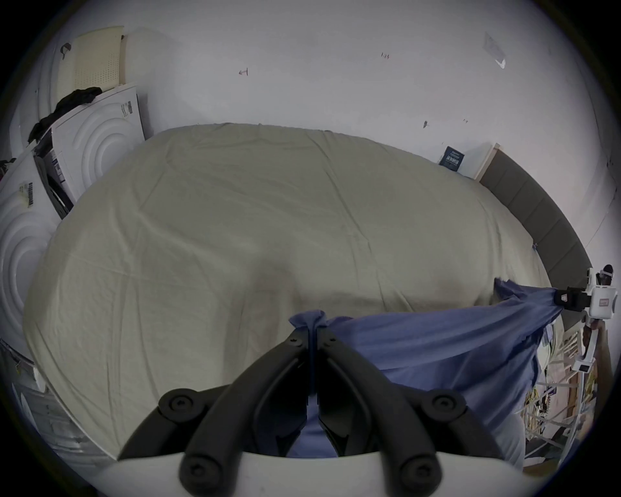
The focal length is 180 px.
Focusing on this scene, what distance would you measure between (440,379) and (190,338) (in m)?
0.340

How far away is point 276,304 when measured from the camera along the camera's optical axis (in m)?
0.219

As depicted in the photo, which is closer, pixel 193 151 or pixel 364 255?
pixel 364 255

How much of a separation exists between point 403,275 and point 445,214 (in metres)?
0.320

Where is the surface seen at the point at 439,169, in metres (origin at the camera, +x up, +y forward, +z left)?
(0.411, 0.735, -0.656)

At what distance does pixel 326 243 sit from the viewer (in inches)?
11.48

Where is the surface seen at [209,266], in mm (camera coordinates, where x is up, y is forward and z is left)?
(-24, 234, 142)

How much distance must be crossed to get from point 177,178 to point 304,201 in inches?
12.52

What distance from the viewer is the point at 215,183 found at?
35.0 cm

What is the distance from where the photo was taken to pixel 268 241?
276 mm

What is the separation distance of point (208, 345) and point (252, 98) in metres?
0.997

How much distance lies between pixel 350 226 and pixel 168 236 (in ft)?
1.054

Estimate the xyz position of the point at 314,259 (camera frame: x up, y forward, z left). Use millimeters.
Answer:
(-16, 269, -5)

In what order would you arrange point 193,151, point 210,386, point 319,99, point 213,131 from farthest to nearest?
point 319,99 → point 213,131 → point 193,151 → point 210,386

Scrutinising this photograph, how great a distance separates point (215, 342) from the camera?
0.582 feet

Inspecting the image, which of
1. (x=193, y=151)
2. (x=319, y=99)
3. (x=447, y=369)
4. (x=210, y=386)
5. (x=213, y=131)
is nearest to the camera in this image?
(x=210, y=386)

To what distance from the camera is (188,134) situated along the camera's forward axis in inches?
22.10

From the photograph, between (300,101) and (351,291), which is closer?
(351,291)

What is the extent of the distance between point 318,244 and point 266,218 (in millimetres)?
98

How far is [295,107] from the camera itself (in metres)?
0.720

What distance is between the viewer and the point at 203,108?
2.197 ft

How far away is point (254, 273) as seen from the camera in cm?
24.0

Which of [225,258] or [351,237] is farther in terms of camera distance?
[351,237]
